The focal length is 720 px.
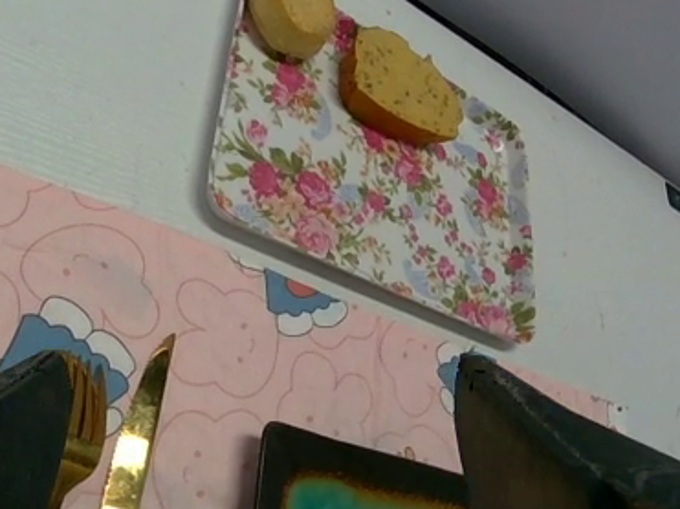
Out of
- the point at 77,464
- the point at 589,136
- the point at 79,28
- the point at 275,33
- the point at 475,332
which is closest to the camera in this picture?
the point at 77,464

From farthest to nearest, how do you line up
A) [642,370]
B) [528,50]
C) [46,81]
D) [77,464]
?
[528,50] > [642,370] > [46,81] > [77,464]

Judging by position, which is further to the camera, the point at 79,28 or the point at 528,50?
the point at 528,50

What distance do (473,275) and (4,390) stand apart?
19.09 inches

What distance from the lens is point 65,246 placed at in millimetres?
365

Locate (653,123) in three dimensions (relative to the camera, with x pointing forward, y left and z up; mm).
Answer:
(802, -334, 139)

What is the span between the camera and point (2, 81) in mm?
376

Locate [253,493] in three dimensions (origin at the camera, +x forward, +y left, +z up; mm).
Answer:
(384, 47, -130)

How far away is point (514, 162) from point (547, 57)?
15.3 centimetres

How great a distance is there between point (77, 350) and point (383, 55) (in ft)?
1.064

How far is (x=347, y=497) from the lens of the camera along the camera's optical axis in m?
0.404

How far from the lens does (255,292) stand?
432 mm

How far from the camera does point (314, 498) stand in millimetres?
390

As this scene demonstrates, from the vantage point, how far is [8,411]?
0.362 ft

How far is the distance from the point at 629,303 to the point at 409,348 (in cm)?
31.7

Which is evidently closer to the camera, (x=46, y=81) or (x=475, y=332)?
(x=46, y=81)

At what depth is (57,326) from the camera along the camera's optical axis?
0.348m

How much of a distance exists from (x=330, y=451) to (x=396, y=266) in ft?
0.533

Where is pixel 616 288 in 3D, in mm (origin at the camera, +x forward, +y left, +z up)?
(708, -264, -33)

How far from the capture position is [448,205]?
578mm

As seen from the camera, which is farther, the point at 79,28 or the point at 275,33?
the point at 275,33

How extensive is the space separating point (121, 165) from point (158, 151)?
0.091ft

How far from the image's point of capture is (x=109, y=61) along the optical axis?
424 millimetres
